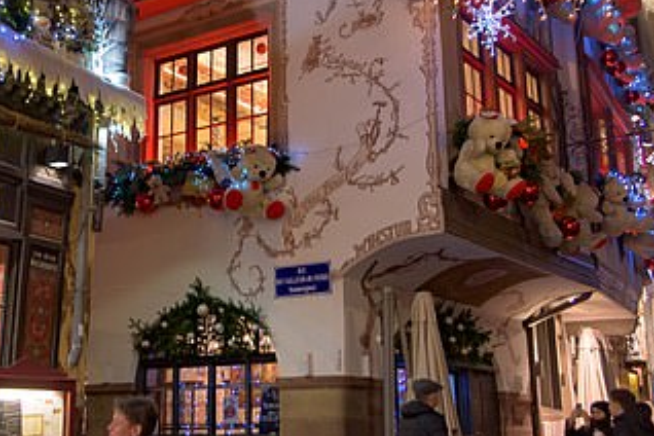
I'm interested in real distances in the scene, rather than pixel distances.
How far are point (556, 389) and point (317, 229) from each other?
339 inches

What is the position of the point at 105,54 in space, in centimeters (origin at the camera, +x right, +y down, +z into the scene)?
(-243, -180, 998)

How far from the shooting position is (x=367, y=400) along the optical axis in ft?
40.7

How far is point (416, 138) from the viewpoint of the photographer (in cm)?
1219

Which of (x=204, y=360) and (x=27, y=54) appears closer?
(x=27, y=54)

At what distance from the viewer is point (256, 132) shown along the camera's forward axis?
1408cm

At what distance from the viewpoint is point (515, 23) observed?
15.3 m

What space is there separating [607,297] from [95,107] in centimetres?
1190

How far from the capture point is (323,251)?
1267 cm

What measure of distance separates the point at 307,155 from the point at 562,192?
422 cm

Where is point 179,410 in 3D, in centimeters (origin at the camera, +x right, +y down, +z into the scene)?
(-215, 281, 1351)

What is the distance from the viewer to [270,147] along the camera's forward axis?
13335 millimetres

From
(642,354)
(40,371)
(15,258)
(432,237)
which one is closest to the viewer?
(40,371)

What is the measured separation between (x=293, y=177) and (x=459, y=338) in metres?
3.99

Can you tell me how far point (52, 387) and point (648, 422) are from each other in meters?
5.33

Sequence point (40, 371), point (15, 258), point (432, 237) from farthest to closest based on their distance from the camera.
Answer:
point (432, 237), point (15, 258), point (40, 371)

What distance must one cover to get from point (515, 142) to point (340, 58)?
267cm

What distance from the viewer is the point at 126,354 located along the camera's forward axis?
46.0ft

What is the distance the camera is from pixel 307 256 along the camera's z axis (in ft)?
42.0

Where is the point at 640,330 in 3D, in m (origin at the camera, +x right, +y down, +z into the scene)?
(8.05, 2.88, 25.00)

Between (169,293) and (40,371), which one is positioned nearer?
(40,371)

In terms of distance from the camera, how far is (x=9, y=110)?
9049 millimetres
